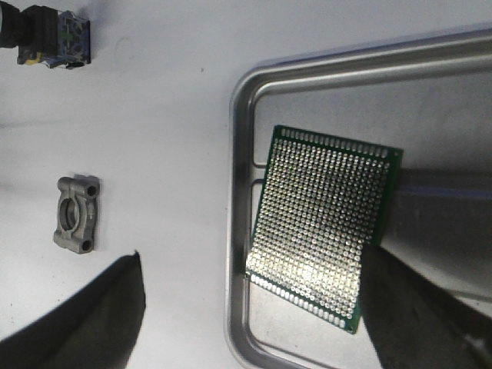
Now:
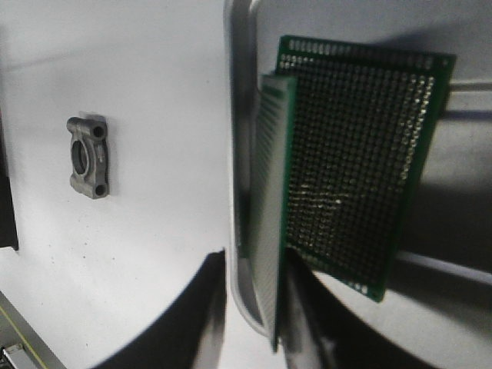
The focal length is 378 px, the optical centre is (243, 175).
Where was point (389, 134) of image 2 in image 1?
[358, 200]
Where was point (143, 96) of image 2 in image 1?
[142, 161]
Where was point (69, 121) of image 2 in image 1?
[61, 180]
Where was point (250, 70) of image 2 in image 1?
[247, 147]
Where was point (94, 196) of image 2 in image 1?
[80, 251]
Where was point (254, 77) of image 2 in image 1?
[250, 153]
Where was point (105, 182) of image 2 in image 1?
[92, 238]
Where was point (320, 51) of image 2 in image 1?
[306, 139]
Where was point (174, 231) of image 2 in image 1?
[164, 283]
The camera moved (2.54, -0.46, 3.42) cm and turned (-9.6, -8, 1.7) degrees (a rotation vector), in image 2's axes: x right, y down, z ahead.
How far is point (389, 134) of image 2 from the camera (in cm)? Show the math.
In image 1: (358, 200)
Lens distortion: small
Corrected for the turn = (358, 200) rotated by (9.6, 8, -1.7) degrees = (419, 132)
Parallax in x = 419 - 389 = 30 px
Pixels from centre = 419 - 243 = 176 px
Depth = (focal length · move right - pixels from centre · move ahead) / parallax = (378 · 2.54 - 176 · 3.42) / 30 = (960.12 - 601.92) / 30 = 358.2 / 30 = 11.9 cm
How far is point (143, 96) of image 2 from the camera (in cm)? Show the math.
In image 1: (142, 161)
Lens distortion: small
Corrected for the turn = (142, 161) rotated by (9.6, 8, -1.7) degrees = (194, 100)
Parallax in x = 194 - 143 = 51 px
Pixels from centre = 194 - 243 = -49 px
Depth = (focal length · move right - pixels from centre · move ahead) / parallax = (378 · 2.54 - (-49) · 3.42) / 51 = (960.12 - (-167.58)) / 51 = 1127.7 / 51 = 22.1 cm
